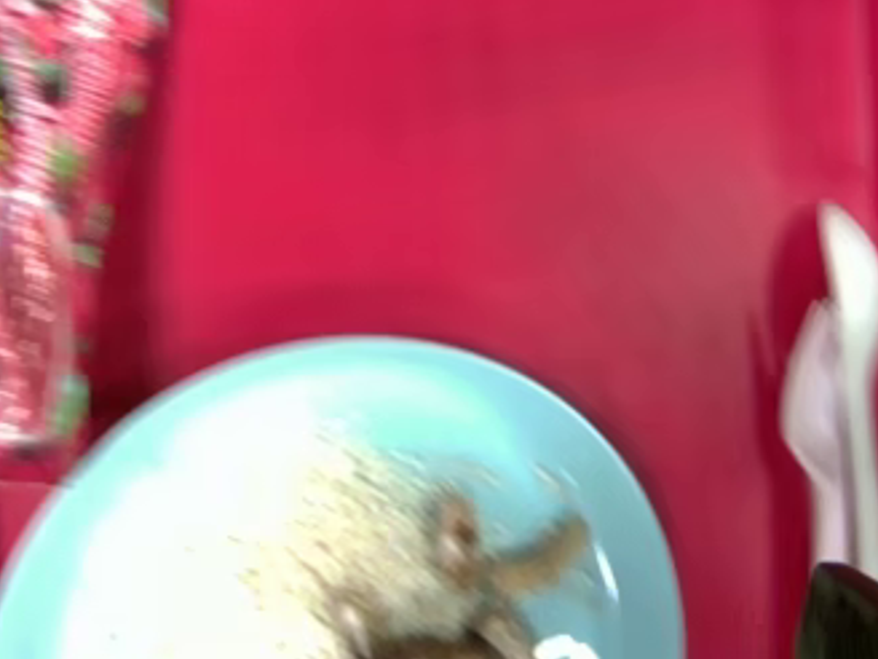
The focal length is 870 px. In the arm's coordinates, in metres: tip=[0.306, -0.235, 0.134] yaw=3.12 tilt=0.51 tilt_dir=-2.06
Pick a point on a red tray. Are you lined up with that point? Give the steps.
Red tray: at (552, 46)
Going straight down, the gripper lands at: (258, 427)
Error right in the picture ≈ 0.083 m
Error up in the picture ≈ 0.106 m
Picture right, in the arm's axes = (cos(yaw), sin(yaw)) = (cos(3.12), sin(3.12)) = (-1.000, 0.022)
Picture up, in the arm's axes = (-sin(yaw), cos(yaw)) = (-0.022, -1.000)
Move = error right · picture right + error up · picture up = 0.083 · (-1.000, 0.022) + 0.106 · (-0.022, -1.000) = (-0.085, -0.104) m
Goal = tip + move = (0.306, -0.235) + (-0.085, -0.104) = (0.221, -0.339) m
Length of the move = √((-0.085)² + (-0.104)²) = 0.134 m
Lined up (within 0.02 m)? 0.134 ≥ 0.02, so no
